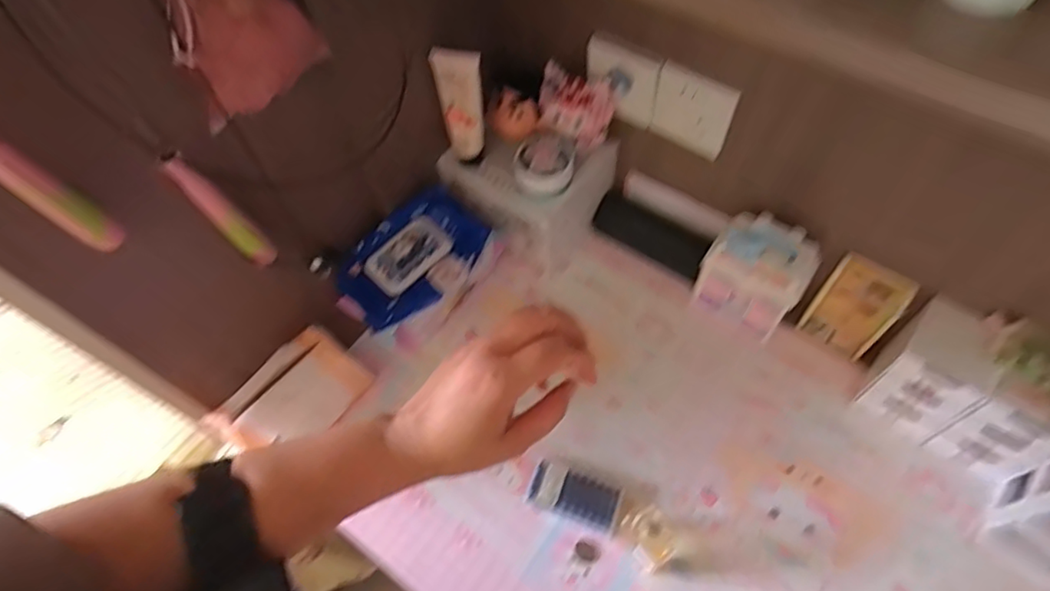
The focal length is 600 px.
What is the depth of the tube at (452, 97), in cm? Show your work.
Edge pixels: (454, 49), (459, 160)
True size ≈ 12.7 cm
Size in the image = sqrt((459 - 454)^2 + (160 - 49)^2) = 111 px
Distance from the camera = focal length * true size / size in the image = 600 * 12.7 / 111 = 68.6 cm
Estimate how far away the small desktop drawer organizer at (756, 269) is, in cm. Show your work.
Edge pixels: (785, 224), (727, 317)
True size ≈ 12.9 cm
Size in the image = sqrt((785 - 727)^2 + (317 - 224)^2) = 110 px
Distance from the camera = focal length * true size / size in the image = 600 * 12.9 / 110 = 70.4 cm
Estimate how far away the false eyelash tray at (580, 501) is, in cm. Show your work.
Edge pixels: (532, 478), (618, 512)
True size ≈ 10.1 cm
Size in the image = sqrt((618 - 532)^2 + (512 - 478)^2) = 92 px
Distance from the camera = focal length * true size / size in the image = 600 * 10.1 / 92 = 65.9 cm
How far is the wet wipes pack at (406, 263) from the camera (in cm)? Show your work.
Edge pixels: (350, 313), (469, 209)
True size ≈ 19.1 cm
Size in the image = sqrt((469 - 350)^2 + (313 - 209)^2) = 158 px
Distance from the camera = focal length * true size / size in the image = 600 * 19.1 / 158 = 72.5 cm
